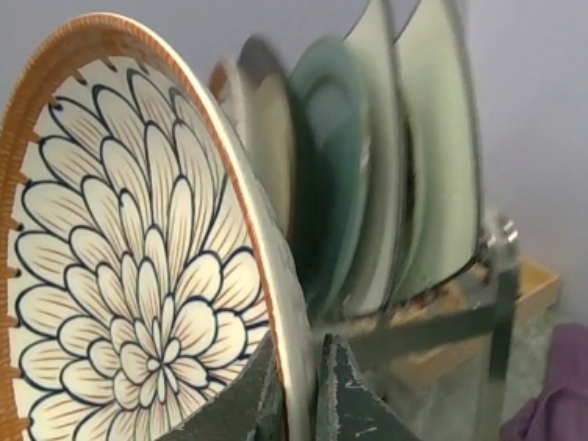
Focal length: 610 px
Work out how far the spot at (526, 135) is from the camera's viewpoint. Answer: Around 915 mm.
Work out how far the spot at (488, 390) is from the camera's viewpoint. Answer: Around 472 mm.
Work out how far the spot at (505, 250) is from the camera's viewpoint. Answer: Around 413 mm.
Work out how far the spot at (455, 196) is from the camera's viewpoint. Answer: Around 385 mm.
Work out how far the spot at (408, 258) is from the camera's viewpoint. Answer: Around 405 mm.
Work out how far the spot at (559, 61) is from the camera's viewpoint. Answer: Around 836 mm.
